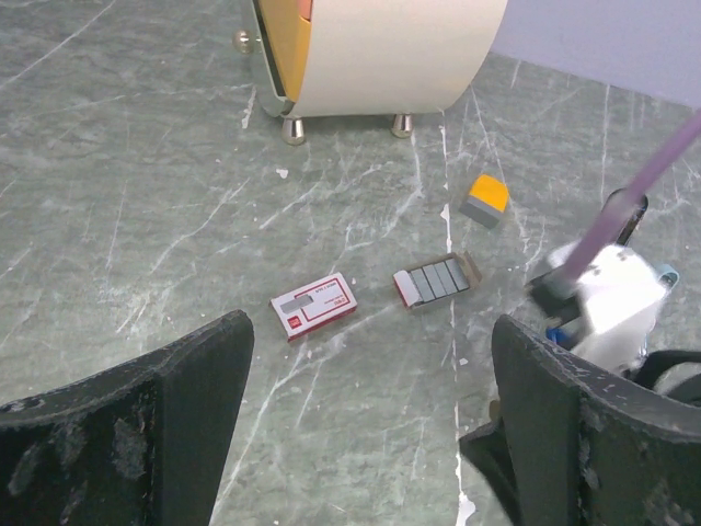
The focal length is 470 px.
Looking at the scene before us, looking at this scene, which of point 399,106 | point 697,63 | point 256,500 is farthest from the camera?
point 697,63

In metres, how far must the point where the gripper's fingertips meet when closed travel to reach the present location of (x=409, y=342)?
0.299

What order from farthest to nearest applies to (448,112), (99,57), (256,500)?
1. (448,112)
2. (99,57)
3. (256,500)

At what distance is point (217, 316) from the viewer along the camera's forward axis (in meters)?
0.414

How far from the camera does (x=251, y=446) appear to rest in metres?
0.375

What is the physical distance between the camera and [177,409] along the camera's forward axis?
3.92 inches

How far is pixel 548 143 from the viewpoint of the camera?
23.52 inches

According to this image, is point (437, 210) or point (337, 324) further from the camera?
point (437, 210)

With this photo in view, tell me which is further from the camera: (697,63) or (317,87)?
(697,63)

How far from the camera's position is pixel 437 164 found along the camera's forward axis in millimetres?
540

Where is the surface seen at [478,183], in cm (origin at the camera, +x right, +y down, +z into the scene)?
(14.2, -8.8, 51.3)

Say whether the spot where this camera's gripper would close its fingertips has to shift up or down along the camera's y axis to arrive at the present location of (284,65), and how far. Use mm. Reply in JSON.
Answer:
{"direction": "up", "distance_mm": 186}

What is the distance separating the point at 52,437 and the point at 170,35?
1.866 feet

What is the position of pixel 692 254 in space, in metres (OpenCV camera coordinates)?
(0.439, -0.011, 0.567)

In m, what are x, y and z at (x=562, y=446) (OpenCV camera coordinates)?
(0.040, 0.035, 0.086)

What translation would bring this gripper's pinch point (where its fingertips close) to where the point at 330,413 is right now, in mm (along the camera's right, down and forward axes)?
(-23, 108, 248)

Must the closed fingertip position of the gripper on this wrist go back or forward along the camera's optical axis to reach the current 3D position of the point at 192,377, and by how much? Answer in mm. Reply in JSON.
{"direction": "back", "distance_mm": 44}

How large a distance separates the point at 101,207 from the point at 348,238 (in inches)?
8.78

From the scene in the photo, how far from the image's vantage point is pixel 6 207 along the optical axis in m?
0.418

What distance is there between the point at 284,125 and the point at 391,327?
0.764ft

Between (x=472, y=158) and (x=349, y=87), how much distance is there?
0.210 m

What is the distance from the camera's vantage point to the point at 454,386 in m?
0.429

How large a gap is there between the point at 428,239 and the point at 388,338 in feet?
0.392

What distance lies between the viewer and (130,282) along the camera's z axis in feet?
1.351

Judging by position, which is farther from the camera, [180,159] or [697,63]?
[697,63]

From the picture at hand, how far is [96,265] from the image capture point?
1.353 ft

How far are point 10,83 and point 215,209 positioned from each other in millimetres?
226
